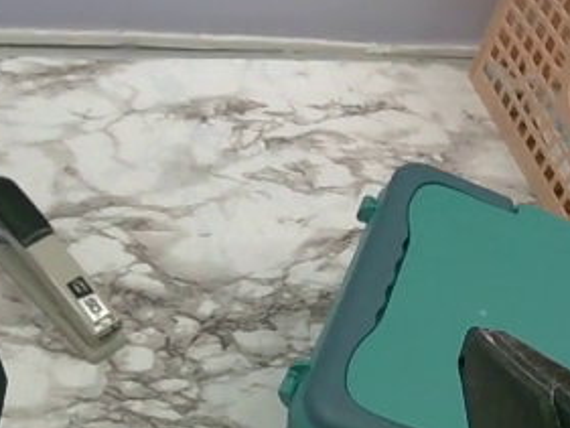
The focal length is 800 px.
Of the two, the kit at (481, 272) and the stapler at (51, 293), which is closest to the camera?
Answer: The kit.
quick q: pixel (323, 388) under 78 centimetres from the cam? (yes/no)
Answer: Yes.
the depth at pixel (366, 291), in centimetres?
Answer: 43.8 centimetres.
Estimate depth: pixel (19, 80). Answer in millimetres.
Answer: 734 millimetres.
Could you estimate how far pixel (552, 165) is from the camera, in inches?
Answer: 28.7 inches.
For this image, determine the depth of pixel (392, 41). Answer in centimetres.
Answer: 88.4 centimetres.
